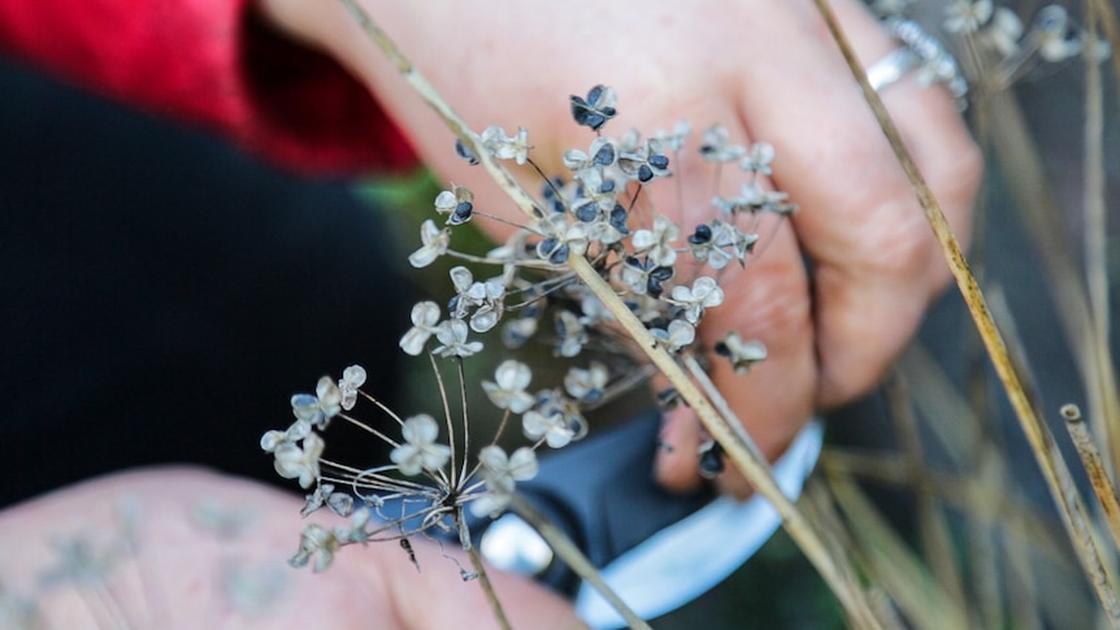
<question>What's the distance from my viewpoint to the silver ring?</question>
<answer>0.259 m.</answer>
